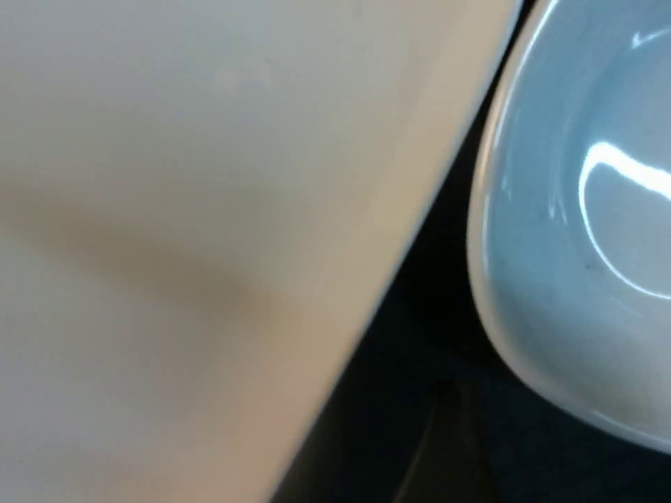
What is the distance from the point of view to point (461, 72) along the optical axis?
5.30 inches

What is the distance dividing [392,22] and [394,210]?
0.039 metres

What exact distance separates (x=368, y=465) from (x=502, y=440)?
35 mm

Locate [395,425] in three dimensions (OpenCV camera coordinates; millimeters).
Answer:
(15, 43, 155)

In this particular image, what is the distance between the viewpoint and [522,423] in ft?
0.518

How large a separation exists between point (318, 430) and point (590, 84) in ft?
0.337

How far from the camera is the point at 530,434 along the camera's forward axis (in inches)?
6.26

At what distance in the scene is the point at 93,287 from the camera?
0.141 metres

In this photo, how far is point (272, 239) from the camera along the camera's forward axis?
14.2cm

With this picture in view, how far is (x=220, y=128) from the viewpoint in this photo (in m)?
0.135

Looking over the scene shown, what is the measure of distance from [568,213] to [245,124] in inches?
3.01

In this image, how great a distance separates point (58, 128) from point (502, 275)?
0.310 ft

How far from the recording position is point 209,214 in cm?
13.9

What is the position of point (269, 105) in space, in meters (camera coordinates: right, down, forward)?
(-0.014, -0.031, 0.135)

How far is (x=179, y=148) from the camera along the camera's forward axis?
0.136 metres

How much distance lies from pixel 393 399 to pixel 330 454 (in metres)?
0.021

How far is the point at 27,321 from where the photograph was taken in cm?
14.1

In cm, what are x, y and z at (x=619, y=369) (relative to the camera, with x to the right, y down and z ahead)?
(7.0, 2.9, 15.2)
